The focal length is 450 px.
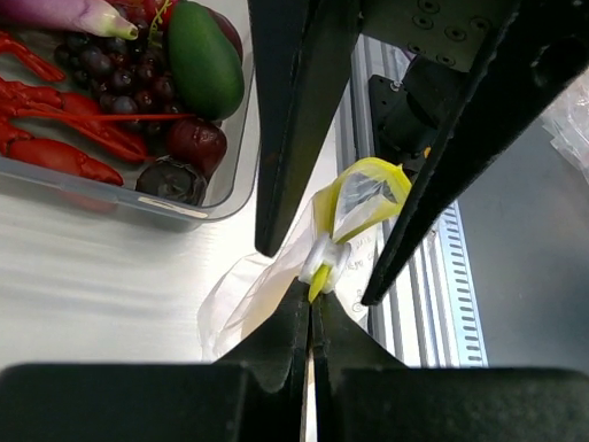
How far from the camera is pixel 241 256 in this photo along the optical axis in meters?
0.415

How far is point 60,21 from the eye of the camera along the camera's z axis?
0.374 metres

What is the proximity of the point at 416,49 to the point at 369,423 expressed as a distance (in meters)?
0.129

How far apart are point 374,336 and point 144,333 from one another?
0.211m

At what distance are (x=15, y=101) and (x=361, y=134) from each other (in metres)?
0.357

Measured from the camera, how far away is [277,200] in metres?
0.119

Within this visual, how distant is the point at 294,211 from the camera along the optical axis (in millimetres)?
132

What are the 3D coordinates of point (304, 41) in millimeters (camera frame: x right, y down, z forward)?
(2, -37, 95)

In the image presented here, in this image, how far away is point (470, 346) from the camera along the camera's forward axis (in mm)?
468

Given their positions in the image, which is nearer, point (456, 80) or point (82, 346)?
point (82, 346)

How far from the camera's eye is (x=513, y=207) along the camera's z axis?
610 mm

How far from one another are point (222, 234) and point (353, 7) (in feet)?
1.068

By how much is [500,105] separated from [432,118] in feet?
1.422

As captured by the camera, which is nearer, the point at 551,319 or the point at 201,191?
the point at 201,191

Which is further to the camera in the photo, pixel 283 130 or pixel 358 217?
pixel 358 217

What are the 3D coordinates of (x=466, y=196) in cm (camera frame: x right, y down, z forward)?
(22.7, -3.2, 57.8)

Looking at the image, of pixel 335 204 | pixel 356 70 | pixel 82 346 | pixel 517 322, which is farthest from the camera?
pixel 356 70

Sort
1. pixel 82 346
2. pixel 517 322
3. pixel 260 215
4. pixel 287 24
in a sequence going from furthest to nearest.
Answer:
1. pixel 517 322
2. pixel 82 346
3. pixel 260 215
4. pixel 287 24

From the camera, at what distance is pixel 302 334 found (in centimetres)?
9.6

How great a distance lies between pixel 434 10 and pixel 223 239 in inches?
12.85

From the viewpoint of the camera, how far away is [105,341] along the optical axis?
1.115 feet

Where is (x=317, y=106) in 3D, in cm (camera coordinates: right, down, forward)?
(0.6, -2.9, 11.4)

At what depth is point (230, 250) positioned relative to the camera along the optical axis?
414 millimetres
